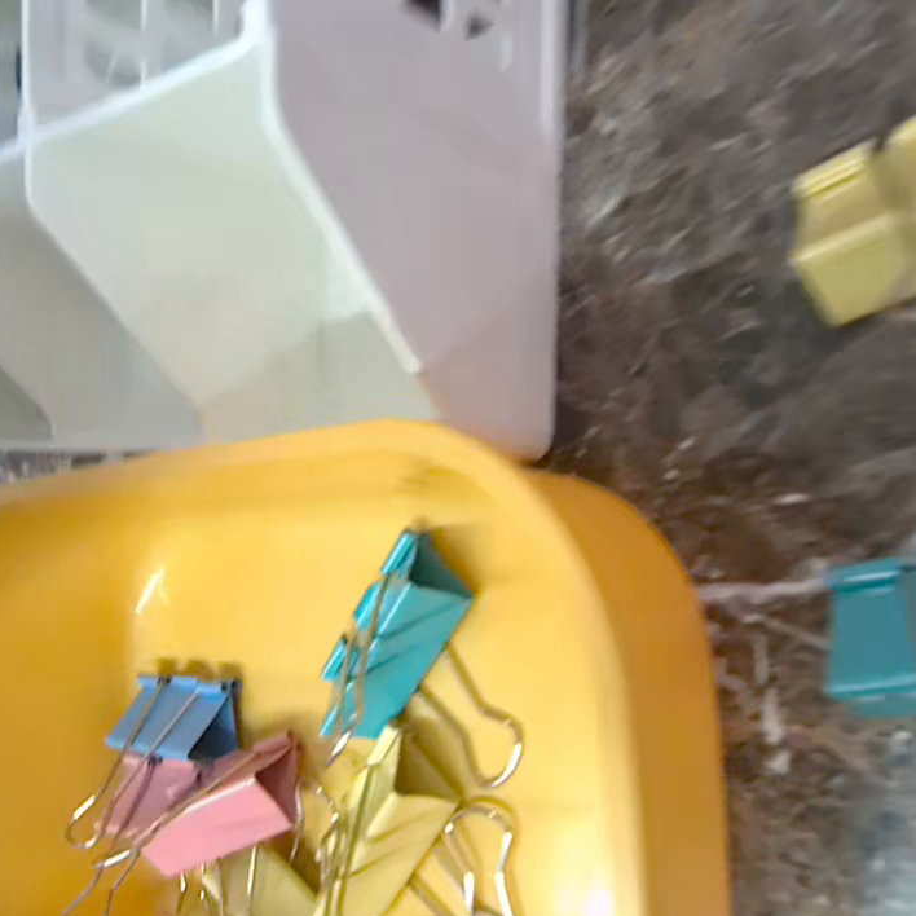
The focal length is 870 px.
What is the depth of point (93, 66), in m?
0.204
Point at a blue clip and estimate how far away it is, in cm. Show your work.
Position in the image: (414, 600)
Edges: (332, 736), (441, 562)
Size in pixels = √((441 - 332)² + (736 - 562)²) = 205 px
Actual size ≈ 5.7 cm
Depth = focal length × actual size / size in pixels = 870 × 5.7 / 205 = 24.2 cm
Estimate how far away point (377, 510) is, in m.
0.247
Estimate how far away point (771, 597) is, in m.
0.182
